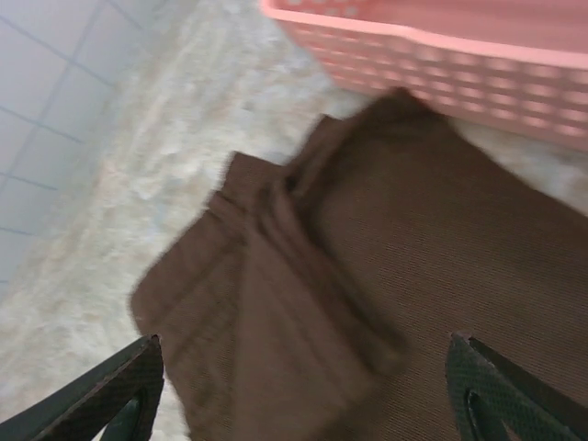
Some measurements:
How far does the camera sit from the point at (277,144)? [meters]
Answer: Depth: 0.274 meters.
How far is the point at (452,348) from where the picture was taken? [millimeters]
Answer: 92 millimeters, roughly.
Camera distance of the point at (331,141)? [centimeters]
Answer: Around 21.4 centimeters.
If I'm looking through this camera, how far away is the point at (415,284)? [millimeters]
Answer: It's roughly 182 millimeters from the lens.
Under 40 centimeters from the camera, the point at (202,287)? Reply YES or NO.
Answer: YES.
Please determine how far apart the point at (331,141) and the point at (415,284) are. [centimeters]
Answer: Around 9.4 centimeters, point to point.
